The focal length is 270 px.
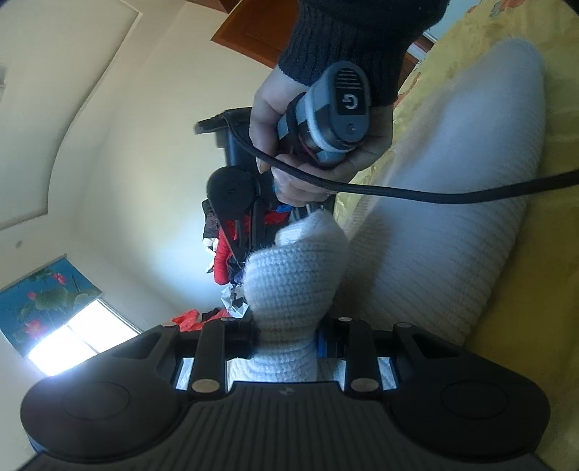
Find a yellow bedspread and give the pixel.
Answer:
(535, 275)

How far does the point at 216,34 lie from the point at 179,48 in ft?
1.341

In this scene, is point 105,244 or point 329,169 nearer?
point 329,169

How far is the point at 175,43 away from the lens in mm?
2051

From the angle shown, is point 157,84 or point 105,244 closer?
point 157,84

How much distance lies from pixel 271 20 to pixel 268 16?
0.217 ft

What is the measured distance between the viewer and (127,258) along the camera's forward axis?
109.68 inches

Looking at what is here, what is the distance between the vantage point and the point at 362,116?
0.480 feet

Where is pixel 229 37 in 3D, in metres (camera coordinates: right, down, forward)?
(-0.538, -1.928, 1.999)

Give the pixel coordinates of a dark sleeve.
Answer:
[339, 43]

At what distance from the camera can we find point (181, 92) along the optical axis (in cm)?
220.5

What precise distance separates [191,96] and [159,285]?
6.762 ft

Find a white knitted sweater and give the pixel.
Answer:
(452,225)

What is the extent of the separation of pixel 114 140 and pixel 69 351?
2.179 m

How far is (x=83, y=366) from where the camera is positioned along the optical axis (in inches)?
2.18

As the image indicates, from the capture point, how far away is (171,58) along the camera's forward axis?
210.2cm

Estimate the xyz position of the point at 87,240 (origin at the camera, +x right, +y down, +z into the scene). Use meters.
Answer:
(-2.530, -0.012, 2.776)

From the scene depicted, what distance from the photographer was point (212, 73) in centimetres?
213.1

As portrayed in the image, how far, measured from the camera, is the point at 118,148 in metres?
2.403

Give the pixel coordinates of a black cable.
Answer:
(434, 197)

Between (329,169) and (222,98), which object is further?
(222,98)
